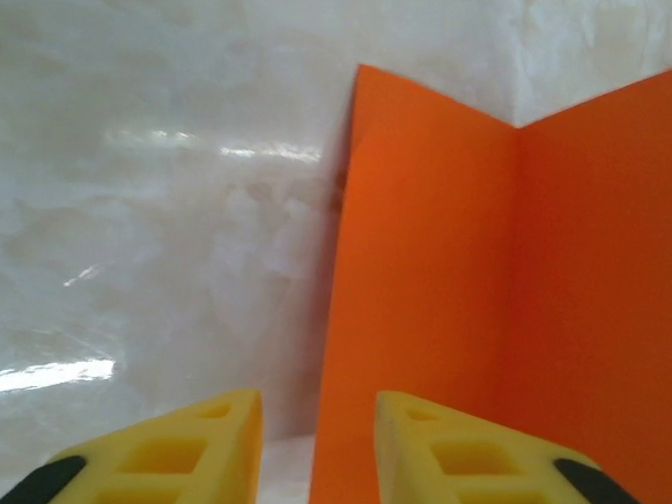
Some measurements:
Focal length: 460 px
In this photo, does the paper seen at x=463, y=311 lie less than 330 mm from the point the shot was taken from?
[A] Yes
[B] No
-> [A]
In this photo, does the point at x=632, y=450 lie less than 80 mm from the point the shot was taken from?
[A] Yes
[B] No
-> [B]
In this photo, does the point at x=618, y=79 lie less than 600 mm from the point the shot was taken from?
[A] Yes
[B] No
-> [A]
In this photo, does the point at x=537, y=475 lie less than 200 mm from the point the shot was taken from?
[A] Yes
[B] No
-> [A]
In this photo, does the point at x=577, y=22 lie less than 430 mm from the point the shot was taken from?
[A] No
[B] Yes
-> [B]
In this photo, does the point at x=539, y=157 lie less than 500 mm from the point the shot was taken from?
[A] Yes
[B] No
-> [A]
